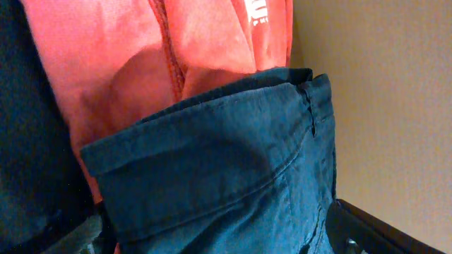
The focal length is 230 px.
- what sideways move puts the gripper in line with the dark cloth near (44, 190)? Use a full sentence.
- Measured sideways from the fingers, the position of the dark cloth near (44, 190) is 6.5 centimetres to the left.
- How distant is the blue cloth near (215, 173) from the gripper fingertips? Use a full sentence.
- Right now, the blue cloth near (215, 173) is 1.6 centimetres from the gripper tips.
